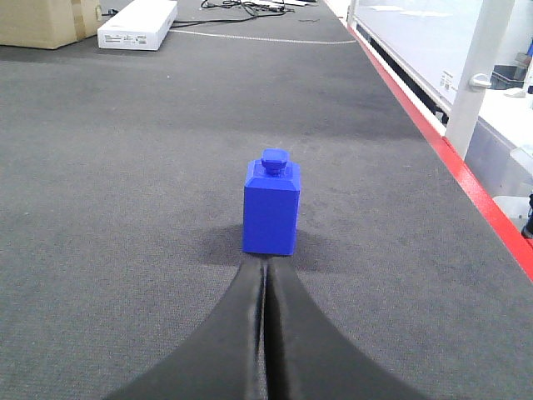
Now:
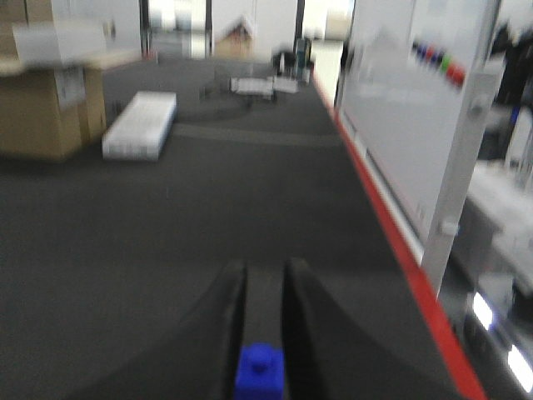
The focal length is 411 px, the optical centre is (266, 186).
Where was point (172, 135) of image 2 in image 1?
[172, 33]
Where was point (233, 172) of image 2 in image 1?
[239, 62]
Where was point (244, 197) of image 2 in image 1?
[251, 81]
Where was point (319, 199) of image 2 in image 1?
[332, 84]
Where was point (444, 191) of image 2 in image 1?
[478, 42]
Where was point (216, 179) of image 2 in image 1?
[221, 67]
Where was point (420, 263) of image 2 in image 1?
[443, 133]
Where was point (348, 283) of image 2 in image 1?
[366, 146]
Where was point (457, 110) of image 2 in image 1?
out of view
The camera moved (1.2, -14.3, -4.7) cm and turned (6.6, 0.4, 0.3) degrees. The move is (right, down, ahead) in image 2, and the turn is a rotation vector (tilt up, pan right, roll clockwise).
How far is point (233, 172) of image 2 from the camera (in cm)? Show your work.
In image 1: (239, 62)
Lens distortion: small
With the camera's turn undone = (239, 62) rotated by (-6.6, -0.4, -0.3) degrees = (236, 112)
Parallax in y = 112 - 172 = -60 px
Pixels from centre = 112 - 186 = -74 px
Depth = (focal length · move down - pixels from centre · move ahead) / parallax = (411 · (-14.3) - (-74) · (-4.7)) / (-60) = (-5877.3 - 347.8) / (-60) = -6225.1 / (-60) = 103.8 cm
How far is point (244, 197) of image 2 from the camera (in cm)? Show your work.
In image 1: (251, 81)
Lens distortion: small
With the camera's turn undone = (251, 81) rotated by (-6.6, -0.4, -0.3) degrees = (248, 130)
Parallax in y = 130 - 197 = -67 px
Pixels from centre = 130 - 186 = -56 px
Depth = (focal length · move down - pixels from centre · move ahead) / parallax = (411 · (-14.3) - (-56) · (-4.7)) / (-67) = (-5877.3 - 263.2) / (-67) = -6140.5 / (-67) = 91.6 cm
